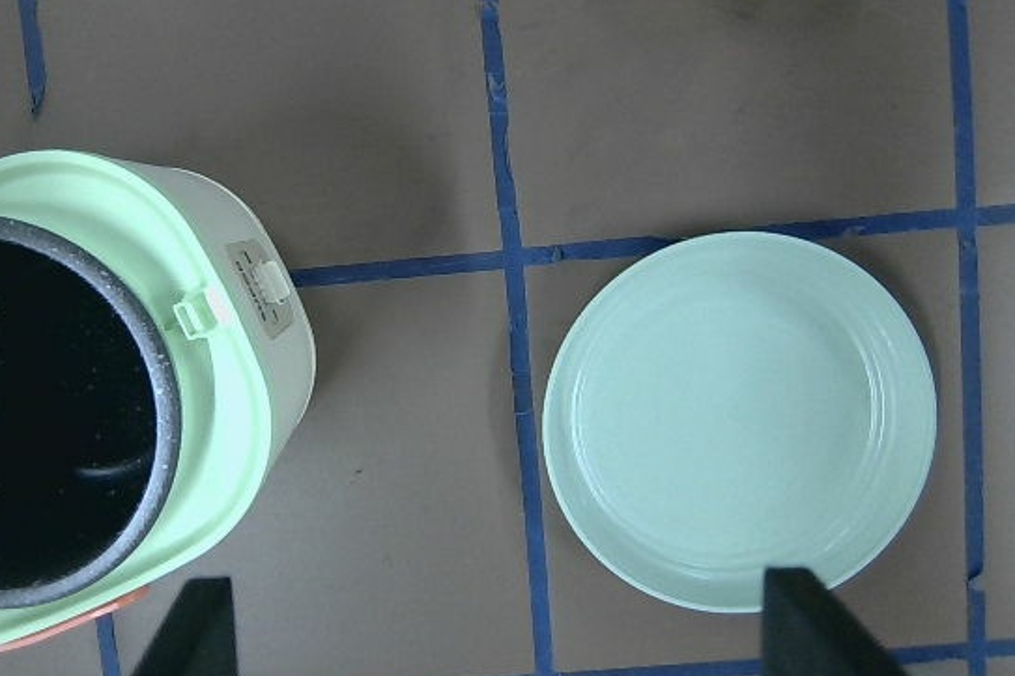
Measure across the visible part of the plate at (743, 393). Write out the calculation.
Real size ≈ 20.3 cm
Opposite edges: (550, 478), (926, 361)
Apparent size = √((926 - 550)² + (478 - 361)²) = 394 px
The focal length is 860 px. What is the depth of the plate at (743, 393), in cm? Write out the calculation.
Depth = focal length × real size / apparent size = 860 × 20.3 / 394 = 44.3 cm
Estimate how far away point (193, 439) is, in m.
0.315
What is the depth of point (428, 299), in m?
0.468
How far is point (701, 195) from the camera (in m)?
0.457
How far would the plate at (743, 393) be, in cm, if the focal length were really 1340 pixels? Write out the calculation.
Depth = focal length × real size / apparent size = 1340 × 20.3 / 394 = 69.0 cm
